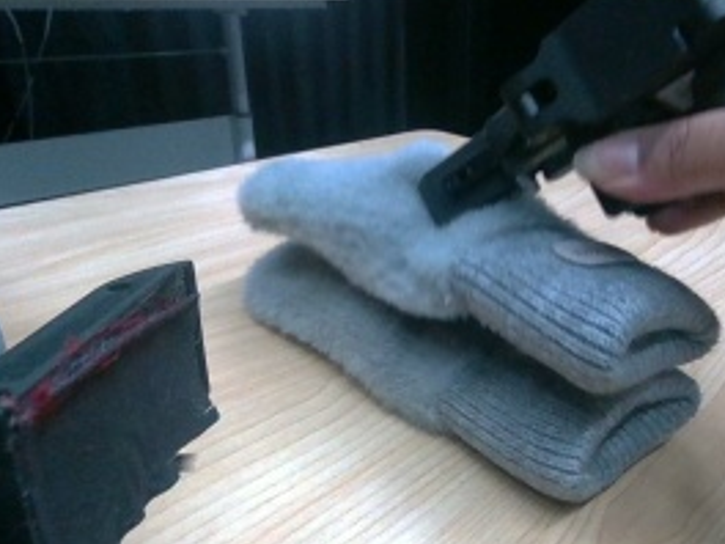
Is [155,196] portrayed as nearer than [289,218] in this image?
No

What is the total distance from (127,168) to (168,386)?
179.1cm

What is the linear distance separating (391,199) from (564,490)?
0.403 ft

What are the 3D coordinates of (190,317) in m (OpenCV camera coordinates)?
(-0.024, 0.006, 0.088)

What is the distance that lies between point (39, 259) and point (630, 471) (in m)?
0.36

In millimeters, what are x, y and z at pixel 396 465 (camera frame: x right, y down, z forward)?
(13, 70, 217)

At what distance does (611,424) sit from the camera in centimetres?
18.9

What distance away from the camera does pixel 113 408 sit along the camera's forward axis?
0.07 m

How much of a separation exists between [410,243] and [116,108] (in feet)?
5.93

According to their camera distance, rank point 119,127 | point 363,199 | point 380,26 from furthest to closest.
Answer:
point 380,26 > point 119,127 > point 363,199

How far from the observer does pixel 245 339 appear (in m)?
0.30

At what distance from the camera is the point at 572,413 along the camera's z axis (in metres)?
0.19

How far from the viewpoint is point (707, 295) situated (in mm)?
320

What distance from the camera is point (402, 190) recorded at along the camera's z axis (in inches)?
9.37

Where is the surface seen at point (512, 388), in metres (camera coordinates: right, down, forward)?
(0.053, 0.041, 0.204)

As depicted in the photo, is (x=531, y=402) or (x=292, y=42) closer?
(x=531, y=402)

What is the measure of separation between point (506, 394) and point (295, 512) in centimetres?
8.1

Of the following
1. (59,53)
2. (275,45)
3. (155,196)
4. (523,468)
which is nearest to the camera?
(523,468)

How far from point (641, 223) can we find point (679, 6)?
1.016 ft

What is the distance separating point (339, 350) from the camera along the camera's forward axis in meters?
0.26

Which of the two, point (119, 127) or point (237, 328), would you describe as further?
point (119, 127)

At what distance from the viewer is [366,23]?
6.976 feet

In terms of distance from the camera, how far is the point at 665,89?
6.14 inches
